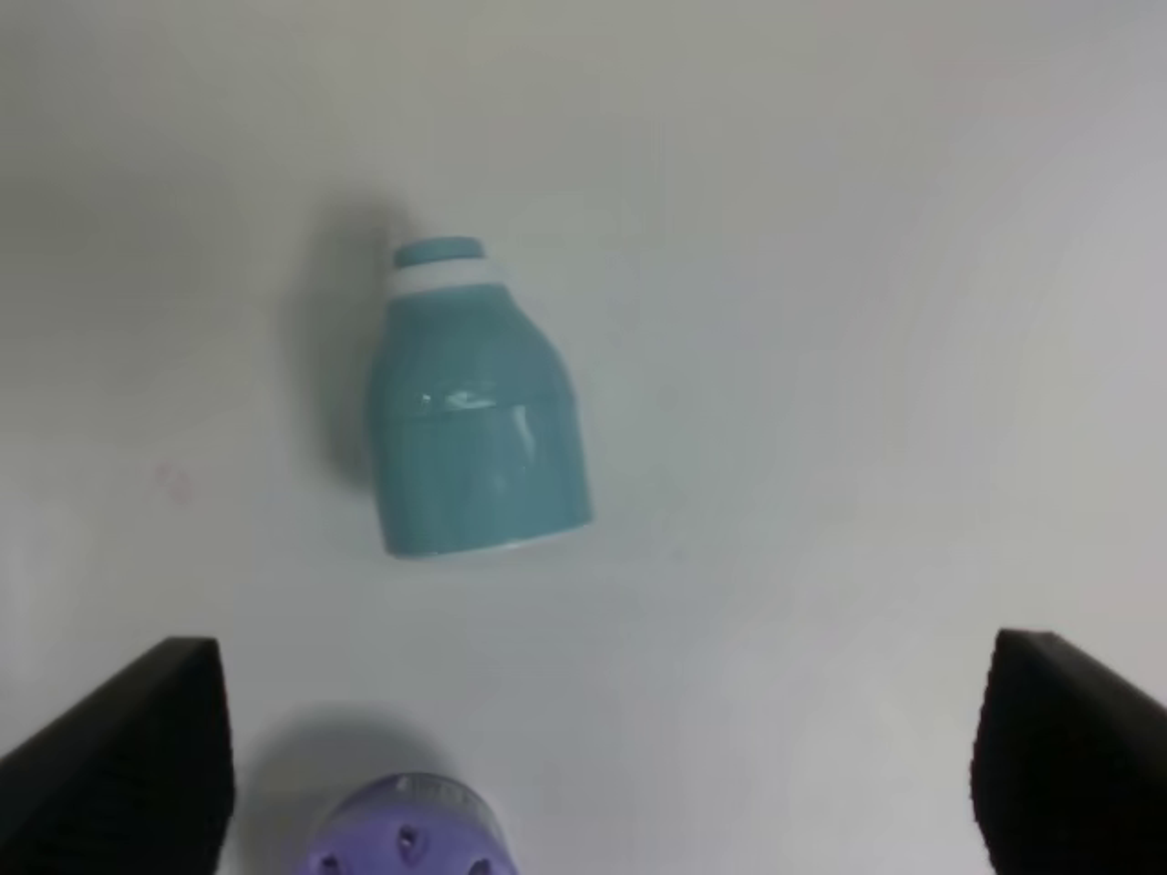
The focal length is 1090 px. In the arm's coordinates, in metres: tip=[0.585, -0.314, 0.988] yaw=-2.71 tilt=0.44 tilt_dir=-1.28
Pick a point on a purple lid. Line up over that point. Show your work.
Purple lid: pixel (402, 839)
Spot straight below the gripper: (542, 563)
Offset right in the image ≈ -0.042 m
Offset up in the image ≈ -0.075 m
Image right, in the arm's axes = (cos(yaw), sin(yaw)) = (cos(-2.71), sin(-2.71)) = (-0.908, -0.418)
Image up, in the arm's axes = (-sin(yaw), cos(yaw)) = (0.418, -0.908)
Move = offset right * image right + offset up * image up = -0.042 * (-0.908, -0.418) + (-0.075) * (0.418, -0.908) = (0.007, 0.086) m
New position = tip + move = (0.585, -0.314) + (0.007, 0.086) = (0.592, -0.228) m
Length of the move = sqrt(0.007^2 + 0.086^2) = 0.086 m
Lined up already (within 0.02 m)? 0.086 >= 0.02, so no
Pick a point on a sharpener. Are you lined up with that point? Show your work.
Sharpener: pixel (475, 429)
Spot straight below the gripper: (542, 563)
Offset right in the image ≈ -0.021 m
Offset up in the image ≈ 0.040 m
Image right, in the arm's axes = (cos(yaw), sin(yaw)) = (cos(-2.71), sin(-2.71)) = (-0.908, -0.418)
Image up, in the arm's axes = (-sin(yaw), cos(yaw)) = (0.418, -0.908)
Move = offset right * image right + offset up * image up = -0.021 * (-0.908, -0.418) + 0.040 * (0.418, -0.908) = (0.036, -0.028) m
New position = tip + move = (0.585, -0.314) + (0.036, -0.028) = (0.621, -0.342) m
Length of the move = sqrt(0.036^2 + (-0.028)^2) = 0.046 m
Lined up (within 0.02 m)? 0.046 >= 0.02, so no
